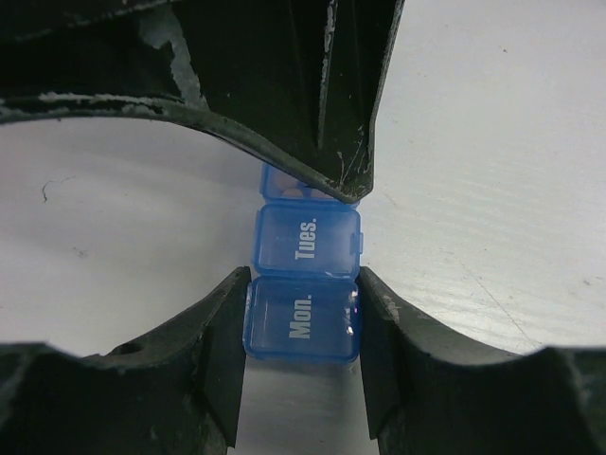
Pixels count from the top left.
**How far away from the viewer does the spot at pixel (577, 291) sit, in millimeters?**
approx. 152 millimeters

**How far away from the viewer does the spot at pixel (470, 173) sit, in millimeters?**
approx. 172 millimeters

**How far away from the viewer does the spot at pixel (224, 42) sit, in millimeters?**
approx. 65 millimeters

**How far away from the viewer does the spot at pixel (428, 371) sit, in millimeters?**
approx. 58 millimeters

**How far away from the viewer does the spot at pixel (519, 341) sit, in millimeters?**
approx. 145 millimeters

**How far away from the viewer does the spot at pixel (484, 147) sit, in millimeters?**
approx. 178 millimeters

